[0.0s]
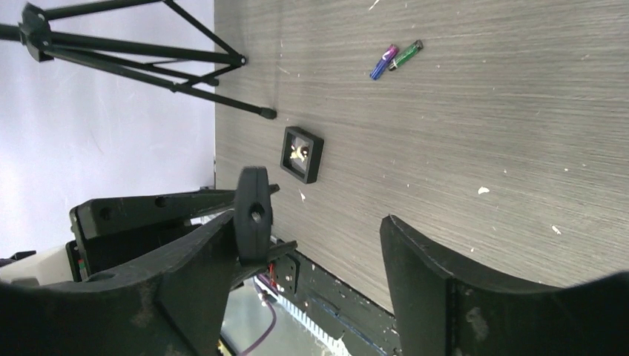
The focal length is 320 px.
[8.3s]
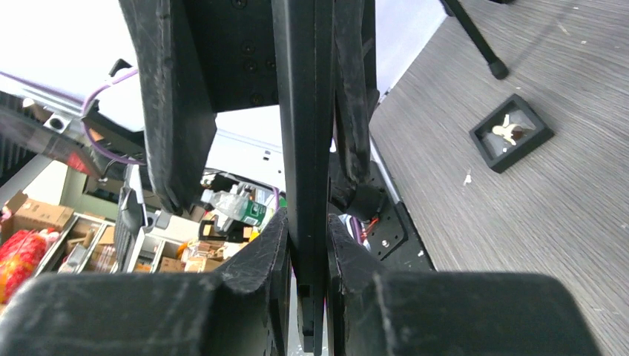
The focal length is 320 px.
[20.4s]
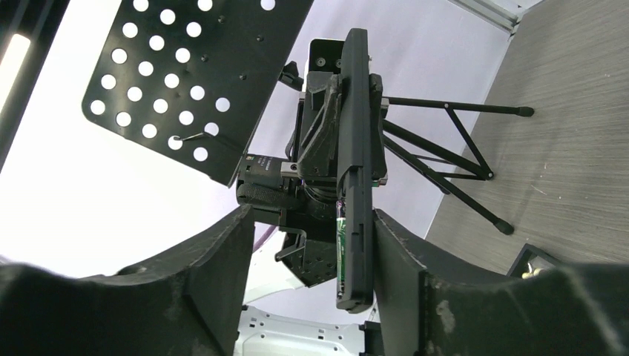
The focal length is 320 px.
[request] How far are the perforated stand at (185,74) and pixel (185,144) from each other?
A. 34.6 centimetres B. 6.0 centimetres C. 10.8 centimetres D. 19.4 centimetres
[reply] C
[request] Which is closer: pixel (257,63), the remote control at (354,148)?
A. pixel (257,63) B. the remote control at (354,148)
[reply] B
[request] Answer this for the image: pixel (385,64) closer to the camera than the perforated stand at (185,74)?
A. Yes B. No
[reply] B
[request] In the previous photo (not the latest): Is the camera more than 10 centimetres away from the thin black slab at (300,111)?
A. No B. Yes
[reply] A
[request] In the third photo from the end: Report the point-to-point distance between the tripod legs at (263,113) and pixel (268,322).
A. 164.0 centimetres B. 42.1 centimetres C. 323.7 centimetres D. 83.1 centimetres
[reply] B
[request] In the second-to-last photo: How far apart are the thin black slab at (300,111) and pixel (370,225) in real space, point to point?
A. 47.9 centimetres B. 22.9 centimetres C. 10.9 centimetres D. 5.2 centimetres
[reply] A
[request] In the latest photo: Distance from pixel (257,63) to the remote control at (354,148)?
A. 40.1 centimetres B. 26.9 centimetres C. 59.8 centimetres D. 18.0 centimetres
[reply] A
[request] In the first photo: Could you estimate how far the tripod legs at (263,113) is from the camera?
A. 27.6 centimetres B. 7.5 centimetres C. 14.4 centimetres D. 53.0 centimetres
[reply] D
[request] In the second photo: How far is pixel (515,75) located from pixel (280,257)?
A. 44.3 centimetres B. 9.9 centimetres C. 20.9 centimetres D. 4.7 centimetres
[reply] A
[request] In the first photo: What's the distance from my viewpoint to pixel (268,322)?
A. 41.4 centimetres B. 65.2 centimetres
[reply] B
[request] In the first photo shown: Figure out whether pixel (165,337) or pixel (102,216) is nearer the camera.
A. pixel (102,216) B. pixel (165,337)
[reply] B
